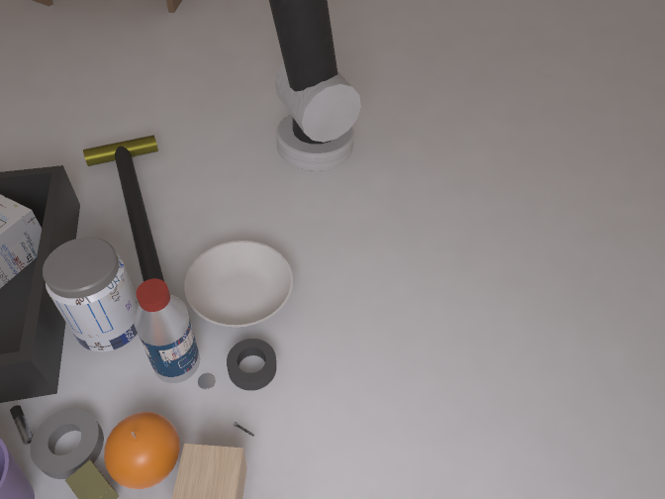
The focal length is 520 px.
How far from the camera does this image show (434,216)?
2.522ft

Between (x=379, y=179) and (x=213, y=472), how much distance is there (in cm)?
50.4

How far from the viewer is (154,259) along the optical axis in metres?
0.66

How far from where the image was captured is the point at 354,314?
0.65 m

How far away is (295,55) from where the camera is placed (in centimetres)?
68.9

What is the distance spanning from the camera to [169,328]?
0.50m

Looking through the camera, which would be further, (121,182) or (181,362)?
(121,182)

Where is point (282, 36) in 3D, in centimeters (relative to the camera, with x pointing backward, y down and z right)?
(-67.3, -27.9, -6.6)

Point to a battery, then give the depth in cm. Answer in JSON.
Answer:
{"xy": [22, 424], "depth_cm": 52.1}

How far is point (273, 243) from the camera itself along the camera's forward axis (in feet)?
2.35

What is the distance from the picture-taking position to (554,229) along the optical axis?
2.511 feet

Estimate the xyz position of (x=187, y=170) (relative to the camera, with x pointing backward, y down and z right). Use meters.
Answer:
(-0.804, -0.124, -0.228)

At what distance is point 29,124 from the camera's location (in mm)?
858

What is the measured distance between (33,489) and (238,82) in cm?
74.1

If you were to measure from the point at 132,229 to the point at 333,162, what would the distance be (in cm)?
32.0

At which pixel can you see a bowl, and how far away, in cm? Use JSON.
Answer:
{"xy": [238, 283], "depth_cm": 66.3}

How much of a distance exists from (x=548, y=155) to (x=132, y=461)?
0.77 meters

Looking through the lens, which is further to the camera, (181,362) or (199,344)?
(199,344)

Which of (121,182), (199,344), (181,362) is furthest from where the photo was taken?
(121,182)
